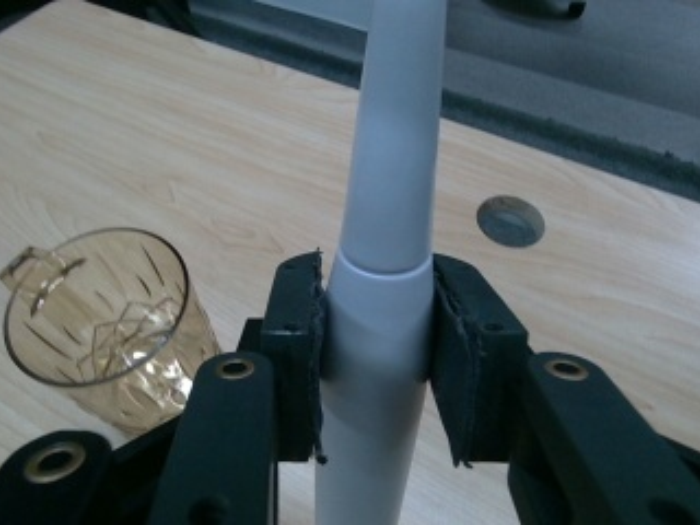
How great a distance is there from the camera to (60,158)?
1.250 ft

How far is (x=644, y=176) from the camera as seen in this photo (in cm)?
119.7

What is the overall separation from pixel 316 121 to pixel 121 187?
0.169m

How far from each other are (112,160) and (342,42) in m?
1.245

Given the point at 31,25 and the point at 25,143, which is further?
the point at 31,25

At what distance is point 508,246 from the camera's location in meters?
0.343

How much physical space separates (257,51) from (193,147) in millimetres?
1229

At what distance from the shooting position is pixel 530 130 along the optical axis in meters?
1.287

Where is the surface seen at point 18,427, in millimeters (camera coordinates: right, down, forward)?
(-190, 95, 263)

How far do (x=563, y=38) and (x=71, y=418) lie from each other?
170.1cm

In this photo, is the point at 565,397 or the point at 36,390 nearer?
the point at 565,397

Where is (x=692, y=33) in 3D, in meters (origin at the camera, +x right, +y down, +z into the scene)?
(1.086, -0.727, 1.543)

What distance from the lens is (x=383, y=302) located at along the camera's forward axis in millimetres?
84

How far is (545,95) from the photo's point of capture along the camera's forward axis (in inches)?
53.52

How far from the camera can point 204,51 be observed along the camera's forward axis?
46.8 cm

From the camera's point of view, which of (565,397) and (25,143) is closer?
(565,397)

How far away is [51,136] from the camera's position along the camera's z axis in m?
0.395

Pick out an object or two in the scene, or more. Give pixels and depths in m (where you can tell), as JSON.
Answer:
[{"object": "small round dark disc", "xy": [508, 222], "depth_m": 0.357}, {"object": "amber glass mug", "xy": [103, 322]}]
